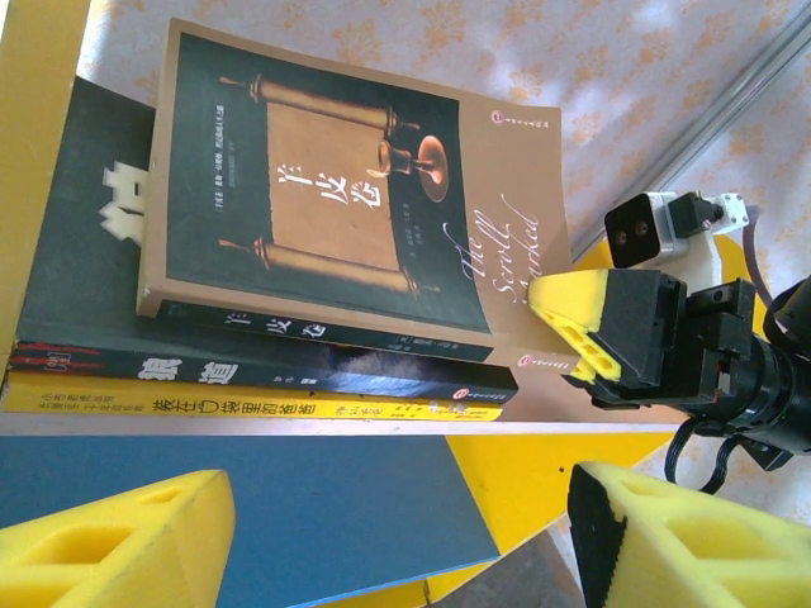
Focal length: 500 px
If a robot misplaced the dark book at (76, 253) onto the yellow-covered book at (254, 405)'s location, which direction in the image fixes it, right or left?

Left.

If some code reports x(the yellow-covered book at (254, 405)) > x(the dark book at (76, 253)) for this photo, which way across the image, left or right, does its x-axis run?

Right.

